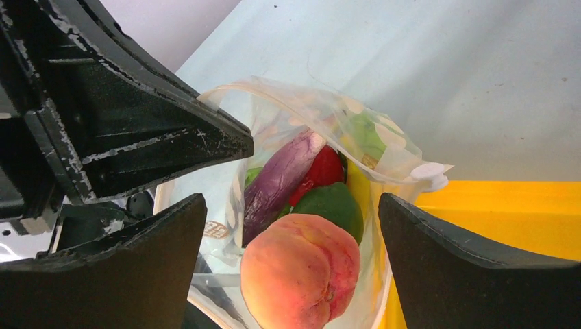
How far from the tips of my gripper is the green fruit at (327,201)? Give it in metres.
0.101 m.
